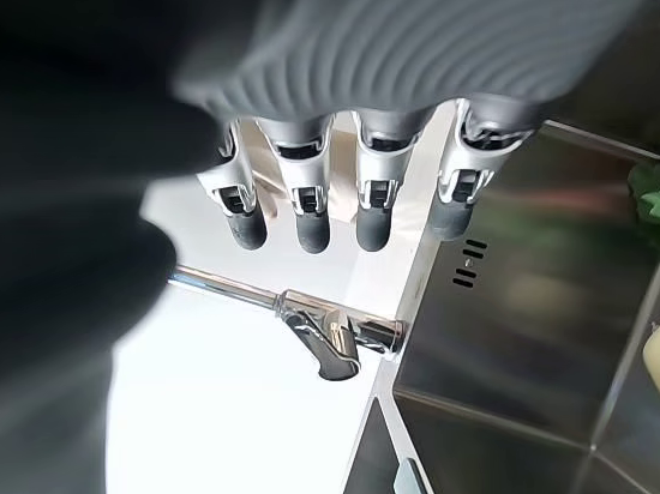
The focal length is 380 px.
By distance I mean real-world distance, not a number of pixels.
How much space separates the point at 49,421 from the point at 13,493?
15mm

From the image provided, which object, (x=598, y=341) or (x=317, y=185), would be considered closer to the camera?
(x=317, y=185)

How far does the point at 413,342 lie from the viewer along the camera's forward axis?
409mm

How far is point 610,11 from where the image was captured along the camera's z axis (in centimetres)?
5.6

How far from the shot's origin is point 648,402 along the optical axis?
0.36 meters

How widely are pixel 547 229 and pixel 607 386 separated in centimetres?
16.6

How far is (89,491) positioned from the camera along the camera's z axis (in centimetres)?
6.5

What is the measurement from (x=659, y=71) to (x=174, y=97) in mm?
339

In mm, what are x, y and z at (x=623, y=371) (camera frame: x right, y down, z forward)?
(286, 122, 390)

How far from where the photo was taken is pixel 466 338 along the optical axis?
16.27 inches

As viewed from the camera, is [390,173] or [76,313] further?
[390,173]

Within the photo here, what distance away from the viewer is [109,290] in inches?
2.46

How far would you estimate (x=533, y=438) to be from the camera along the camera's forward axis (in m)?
0.40

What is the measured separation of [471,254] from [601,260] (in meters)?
0.12

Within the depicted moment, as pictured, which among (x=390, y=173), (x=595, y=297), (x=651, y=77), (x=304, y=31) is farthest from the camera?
(x=595, y=297)

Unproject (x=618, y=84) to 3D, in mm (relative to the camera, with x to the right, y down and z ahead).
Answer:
(212, -120, 298)

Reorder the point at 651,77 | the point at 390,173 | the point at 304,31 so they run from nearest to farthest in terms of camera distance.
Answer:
1. the point at 304,31
2. the point at 390,173
3. the point at 651,77

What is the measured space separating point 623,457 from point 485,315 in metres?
0.17

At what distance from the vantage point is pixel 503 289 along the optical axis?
16.17 inches

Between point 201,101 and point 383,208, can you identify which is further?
point 383,208

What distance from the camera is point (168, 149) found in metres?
0.06

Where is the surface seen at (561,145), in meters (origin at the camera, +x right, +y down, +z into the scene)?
(0.220, -0.097, 0.384)
